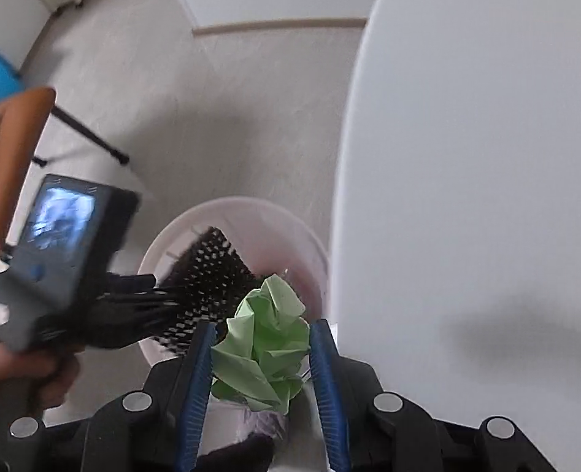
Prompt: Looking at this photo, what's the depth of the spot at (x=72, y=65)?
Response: 1.412 meters

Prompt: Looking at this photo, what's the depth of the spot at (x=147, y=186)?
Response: 1.135 meters

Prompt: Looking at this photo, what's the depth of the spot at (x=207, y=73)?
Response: 1.232 meters

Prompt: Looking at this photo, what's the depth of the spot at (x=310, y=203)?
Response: 1.032 meters

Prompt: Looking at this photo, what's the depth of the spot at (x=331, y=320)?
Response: 0.190 meters

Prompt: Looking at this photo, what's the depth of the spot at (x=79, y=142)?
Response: 1.255 meters

